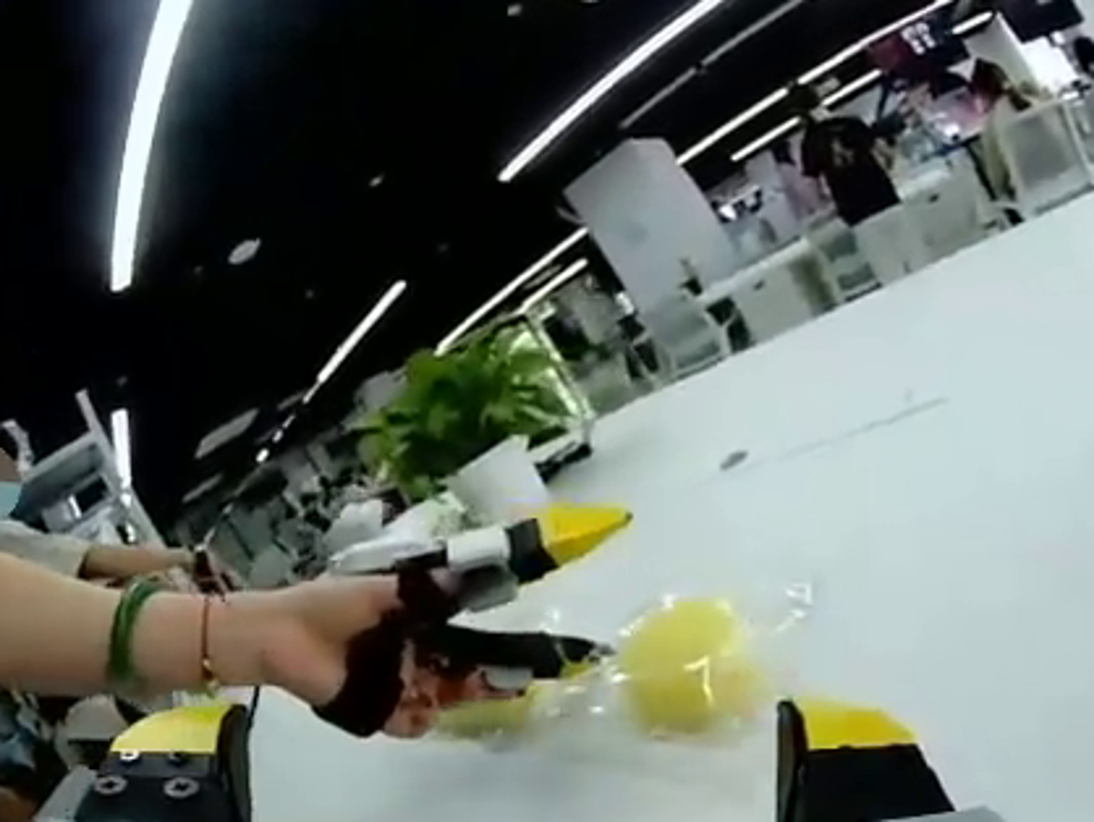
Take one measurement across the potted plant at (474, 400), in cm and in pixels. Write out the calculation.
Real span ≈ 27.1 cm
Edge pixels: (450, 485), (494, 331)
Span in the image = √((494 - 450)² + (485 - 331)²) = 160 px
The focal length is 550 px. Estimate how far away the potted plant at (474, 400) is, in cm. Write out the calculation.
Distance = focal length × real span / span in the image = 550 × 27.1 / 160 = 93.2 cm
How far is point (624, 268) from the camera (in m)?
5.270
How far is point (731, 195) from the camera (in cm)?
514.3
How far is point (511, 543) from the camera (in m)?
0.288
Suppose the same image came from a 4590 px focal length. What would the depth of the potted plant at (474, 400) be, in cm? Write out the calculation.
Distance = focal length × real span / span in the image = 4590 × 27.1 / 160 = 777.4 cm
